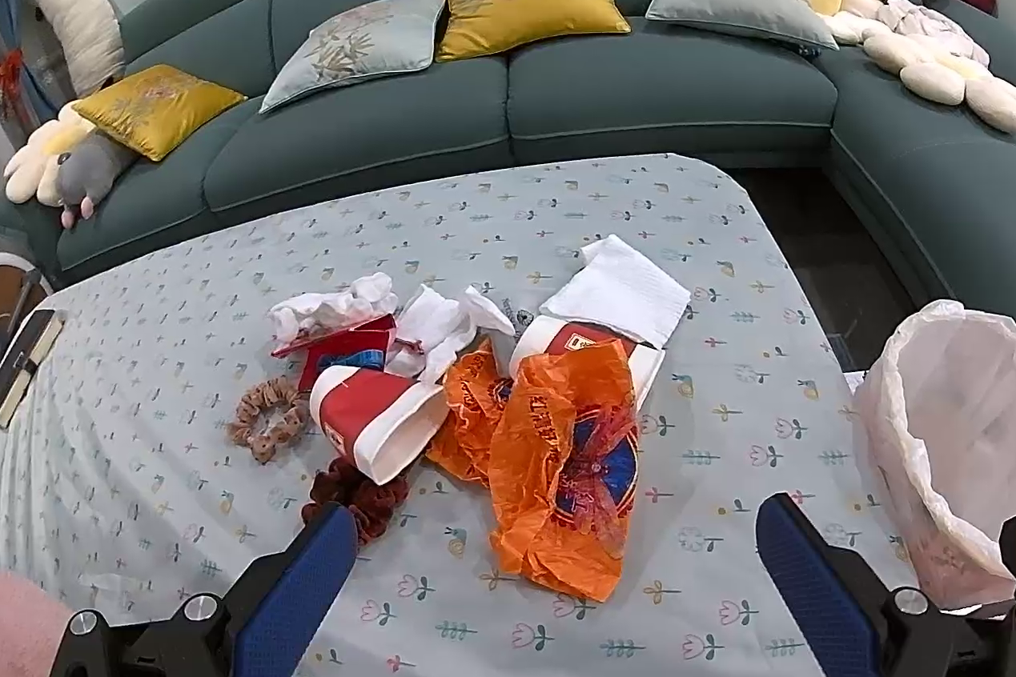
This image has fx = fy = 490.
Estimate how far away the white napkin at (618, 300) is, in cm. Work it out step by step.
Physical size: about 9.1 cm
Endpoints: (578, 272), (669, 336)
Size in the image = sqrt((669 - 578)^2 + (336 - 272)^2) = 111 px
Depth = focal length * physical size / size in the image = 490 * 9.1 / 111 = 40.2 cm
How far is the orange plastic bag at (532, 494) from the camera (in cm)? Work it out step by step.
Physical size: about 13.2 cm
Endpoints: (532, 356), (532, 580)
Size in the image = 580 - 356 = 224 px
Depth = focal length * physical size / size in the image = 490 * 13.2 / 224 = 28.9 cm
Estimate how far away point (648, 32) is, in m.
0.91
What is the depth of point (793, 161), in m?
0.95
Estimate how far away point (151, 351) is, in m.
0.43
